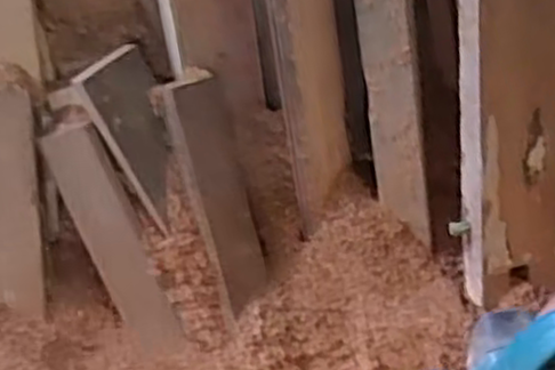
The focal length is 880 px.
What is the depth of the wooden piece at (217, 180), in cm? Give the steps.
Edge pixels: (182, 77), (258, 298)
Actual size ~ 34.8 cm
Size in the image = sqrt((258 - 182)**2 + (298 - 77)**2) = 234 px
Depth = focal length * actual size / size in the image = 880 * 34.8 / 234 = 130.9 cm
